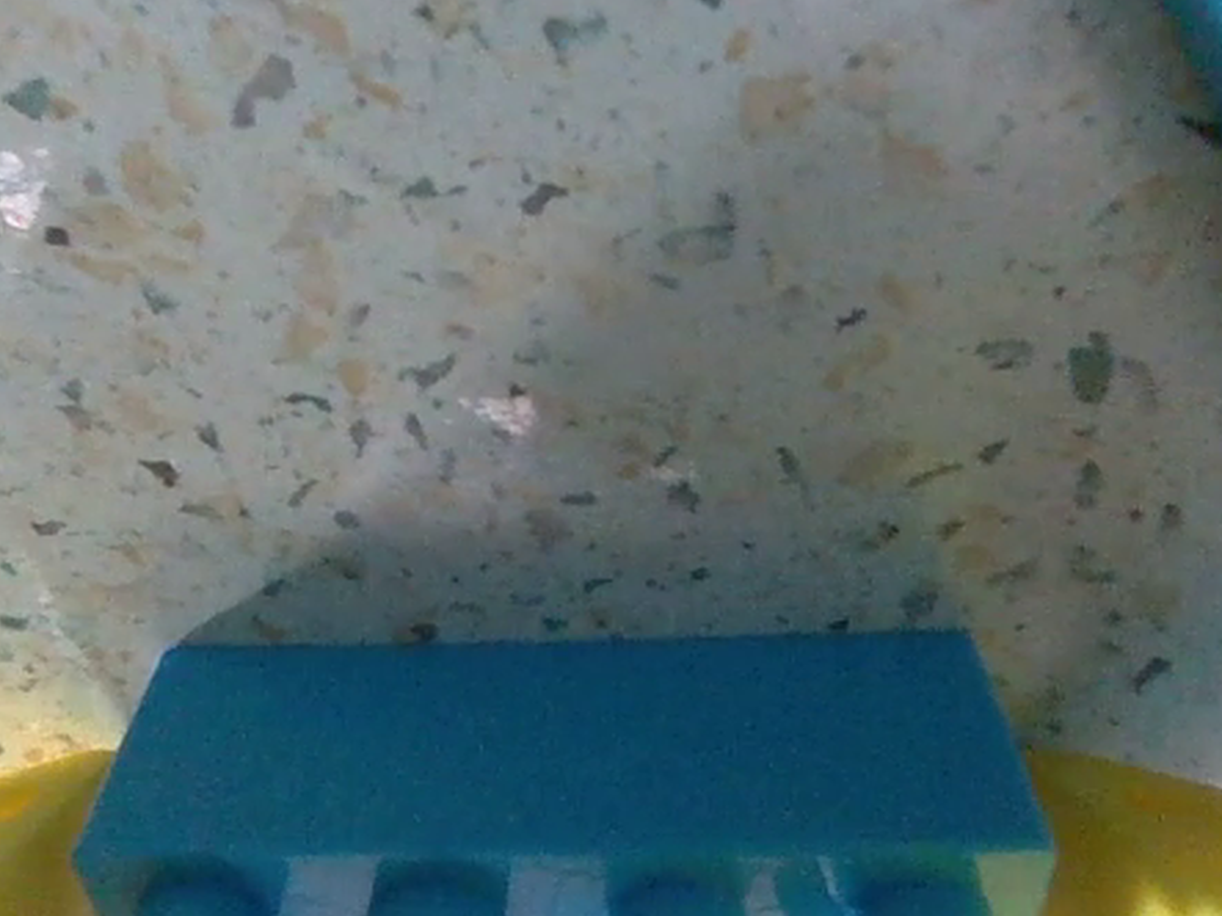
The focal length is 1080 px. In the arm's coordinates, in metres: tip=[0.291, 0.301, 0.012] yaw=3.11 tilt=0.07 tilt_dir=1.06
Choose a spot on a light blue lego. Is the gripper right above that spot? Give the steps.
Light blue lego: at (641, 845)
Going straight down, the gripper lands at: (566, 804)
Offset right in the picture ~ 0.005 m
Offset up in the picture ~ 0.017 m, ignoring height (the point only appears below the landing spot because of the viewpoint)
Picture right, in the arm's axes = (cos(yaw), sin(yaw)) = (cos(3.11), sin(3.11)) = (-1.000, 0.032)
Picture up, in the arm's axes = (-sin(yaw), cos(yaw)) = (-0.032, -1.000)
Move = offset right * picture right + offset up * picture up = 0.005 * (-1.000, 0.032) + 0.017 * (-0.032, -1.000) = (-0.006, -0.017) m
Target = tip + move = (0.291, 0.301) + (-0.006, -0.017) = (0.285, 0.284) m
Length of the move = sqrt((-0.006)**2 + (-0.017)**2) = 0.018 m
Lined up (within 0.02 m)? 0.018 < 0.02, so yes
